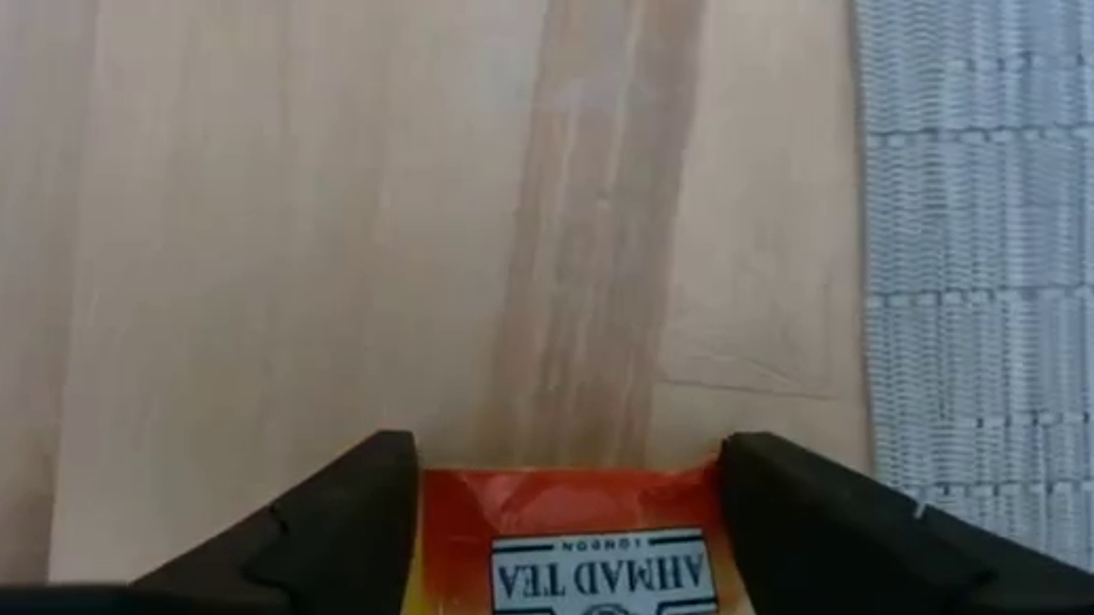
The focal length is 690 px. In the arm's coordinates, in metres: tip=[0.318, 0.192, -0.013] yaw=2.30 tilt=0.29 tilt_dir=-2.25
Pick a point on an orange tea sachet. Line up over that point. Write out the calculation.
Orange tea sachet: at (595, 578)
Spot straight below the gripper: (571, 445)
Gap right in the image: about 0.002 m
Gap up in the image: about -0.015 m
Image right, in the arm's axes = (cos(yaw), sin(yaw)) = (cos(2.30), sin(2.30)) = (-0.666, 0.746)
Image up, in the arm's axes = (-sin(yaw), cos(yaw)) = (-0.746, -0.666)
Move = gap right * image right + gap up * image up = 0.002 * (-0.666, 0.746) + (-0.015) * (-0.746, -0.666) = (0.010, 0.011) m
New position = tip + move = (0.318, 0.192) + (0.010, 0.011) = (0.328, 0.203) m
Length of the move = sqrt(0.010^2 + 0.011^2) = 0.015 m
Lined up to begin with (within 0.02 m)? 0.015 < 0.02, so yes
